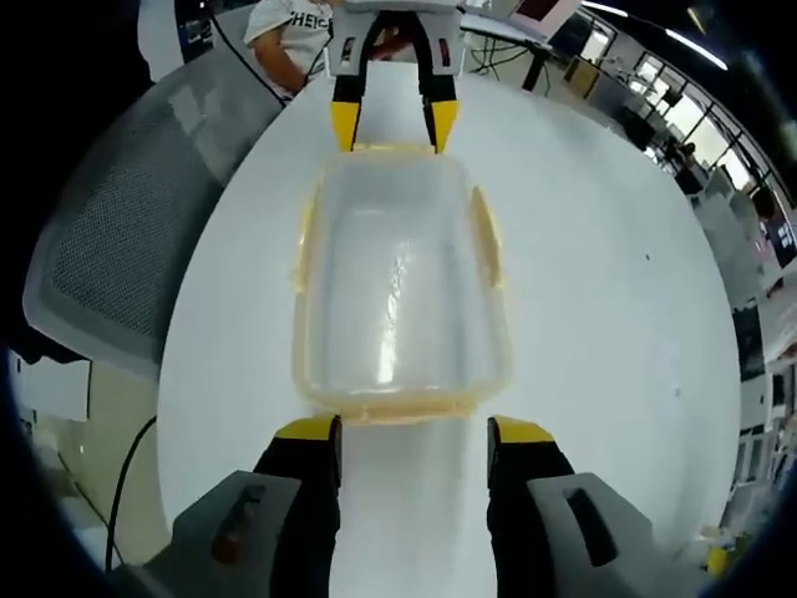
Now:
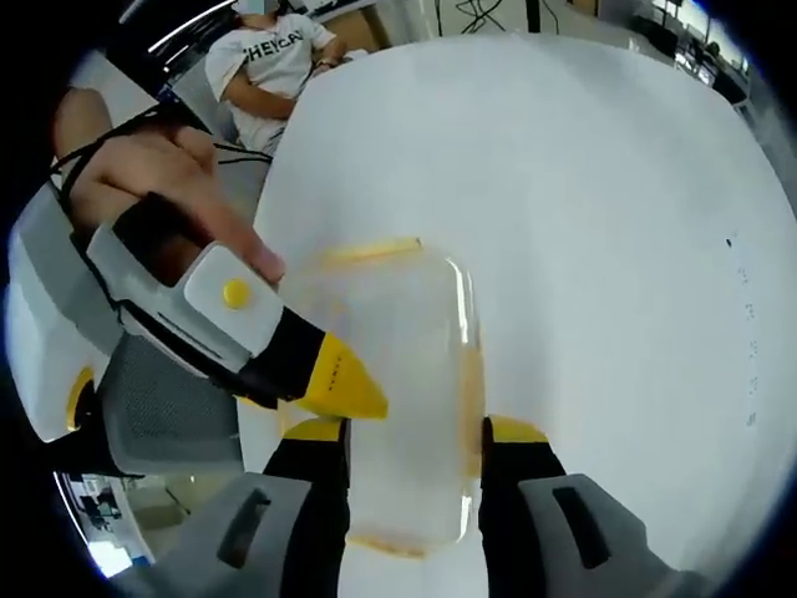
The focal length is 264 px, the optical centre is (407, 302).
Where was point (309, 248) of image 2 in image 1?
[312, 167]
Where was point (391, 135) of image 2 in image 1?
[401, 117]
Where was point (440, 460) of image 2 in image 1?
[411, 354]
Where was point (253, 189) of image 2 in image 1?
[262, 120]
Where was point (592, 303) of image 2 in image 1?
[538, 253]
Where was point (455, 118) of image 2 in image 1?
hidden
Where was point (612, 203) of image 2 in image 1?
[556, 203]
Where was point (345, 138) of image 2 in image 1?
hidden
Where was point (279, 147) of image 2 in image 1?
[296, 98]
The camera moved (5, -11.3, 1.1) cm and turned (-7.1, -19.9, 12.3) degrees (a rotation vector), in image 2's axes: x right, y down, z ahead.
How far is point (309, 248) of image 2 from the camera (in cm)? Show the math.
In image 1: (312, 167)
Lens distortion: too large to triangulate
Estimated depth ≈ 25.4 cm
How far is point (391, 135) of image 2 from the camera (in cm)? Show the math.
In image 1: (401, 117)
Lens distortion: too large to triangulate
Estimated depth ≈ 26.2 cm
